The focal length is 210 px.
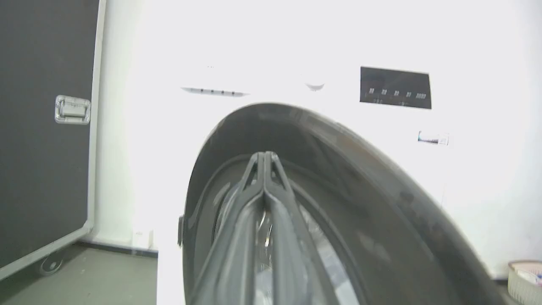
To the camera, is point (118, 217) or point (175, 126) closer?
point (175, 126)

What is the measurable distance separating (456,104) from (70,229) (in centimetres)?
142.3

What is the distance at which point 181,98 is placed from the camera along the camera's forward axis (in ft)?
1.397

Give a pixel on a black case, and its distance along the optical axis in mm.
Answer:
[42, 148], 724 mm

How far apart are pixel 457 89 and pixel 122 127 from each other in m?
1.248

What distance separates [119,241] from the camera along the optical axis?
1017 millimetres

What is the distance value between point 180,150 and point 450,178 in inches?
22.94

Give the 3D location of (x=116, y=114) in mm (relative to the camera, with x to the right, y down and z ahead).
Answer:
(-749, -222, 973)

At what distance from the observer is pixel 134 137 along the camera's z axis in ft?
3.216

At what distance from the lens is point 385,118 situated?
43.4 centimetres

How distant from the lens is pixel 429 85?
0.441m

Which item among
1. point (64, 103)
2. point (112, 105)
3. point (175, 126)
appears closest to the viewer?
point (175, 126)

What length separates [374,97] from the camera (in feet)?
1.383

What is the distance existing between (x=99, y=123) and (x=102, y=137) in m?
0.073

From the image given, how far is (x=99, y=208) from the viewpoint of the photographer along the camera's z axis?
1.007 metres

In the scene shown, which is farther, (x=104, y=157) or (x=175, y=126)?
(x=104, y=157)

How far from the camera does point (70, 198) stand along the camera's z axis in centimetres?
85.3

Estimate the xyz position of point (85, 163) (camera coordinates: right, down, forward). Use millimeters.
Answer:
(-853, 15, 911)
